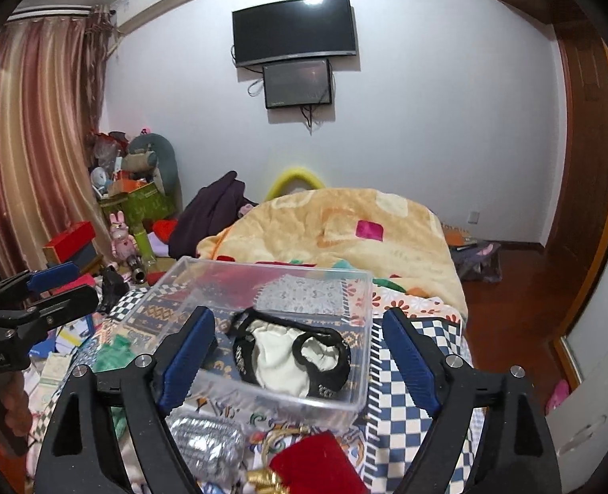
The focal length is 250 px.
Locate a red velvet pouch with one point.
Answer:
[320,470]

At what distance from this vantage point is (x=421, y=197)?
147.8 centimetres

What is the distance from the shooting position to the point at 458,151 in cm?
127.5

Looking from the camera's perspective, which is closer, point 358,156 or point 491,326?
point 491,326

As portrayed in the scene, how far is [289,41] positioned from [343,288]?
1450 mm

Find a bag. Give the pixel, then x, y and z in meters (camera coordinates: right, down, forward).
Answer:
[204, 442], at (-0.077, 0.154, 0.136)

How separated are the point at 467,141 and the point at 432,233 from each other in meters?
1.04

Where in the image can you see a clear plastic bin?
(360, 286)

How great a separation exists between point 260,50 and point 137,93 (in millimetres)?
1077

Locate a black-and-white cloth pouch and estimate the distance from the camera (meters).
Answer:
(288, 358), 0.243 meters

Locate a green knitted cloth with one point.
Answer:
[112, 354]

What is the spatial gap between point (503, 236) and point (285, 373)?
6.732ft

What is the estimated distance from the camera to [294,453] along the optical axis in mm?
146

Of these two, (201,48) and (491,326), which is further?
(201,48)

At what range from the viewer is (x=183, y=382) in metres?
0.07

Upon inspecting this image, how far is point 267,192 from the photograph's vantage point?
64.12 inches

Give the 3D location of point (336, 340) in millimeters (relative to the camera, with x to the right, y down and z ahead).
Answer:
(32, 90, 225)

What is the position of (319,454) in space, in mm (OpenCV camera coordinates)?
(14, 164, 143)

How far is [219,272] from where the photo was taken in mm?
317

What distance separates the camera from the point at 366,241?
2.160 ft

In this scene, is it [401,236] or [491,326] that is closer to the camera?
[401,236]

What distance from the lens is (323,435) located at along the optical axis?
17.0 cm
